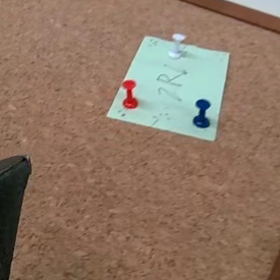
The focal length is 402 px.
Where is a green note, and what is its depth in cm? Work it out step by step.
Pixel: (168, 87)
Edges: (125, 76), (222, 98)
Apparent size = √((222 - 125)² + (98 - 76)²) = 99 px
Real size ≈ 5.0 cm
Depth = focal length × real size / apparent size = 402 × 5.0 / 99 = 20.3 cm
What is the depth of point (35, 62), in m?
0.21
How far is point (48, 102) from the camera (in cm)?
18.9
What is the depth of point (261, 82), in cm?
21.2
